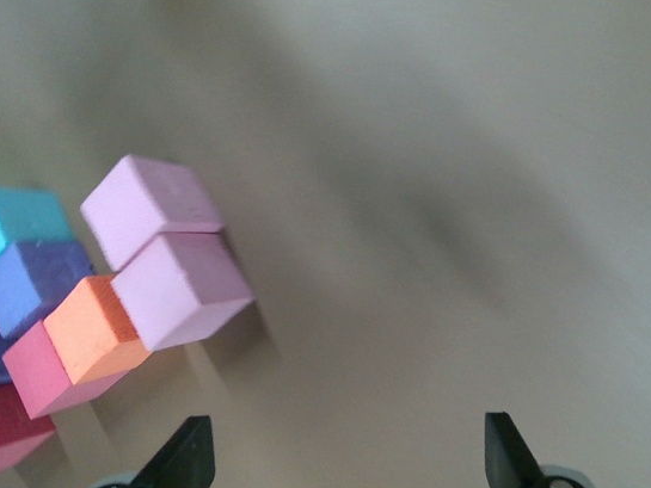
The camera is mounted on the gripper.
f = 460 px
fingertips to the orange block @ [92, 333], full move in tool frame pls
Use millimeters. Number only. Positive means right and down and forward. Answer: [-202, 21, 178]
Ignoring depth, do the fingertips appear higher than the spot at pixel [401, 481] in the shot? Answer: yes
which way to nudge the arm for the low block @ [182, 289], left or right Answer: left
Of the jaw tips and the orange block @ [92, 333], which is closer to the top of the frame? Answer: the orange block @ [92, 333]
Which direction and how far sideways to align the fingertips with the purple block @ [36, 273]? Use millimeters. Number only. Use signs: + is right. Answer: -269
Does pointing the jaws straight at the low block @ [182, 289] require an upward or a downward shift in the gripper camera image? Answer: up
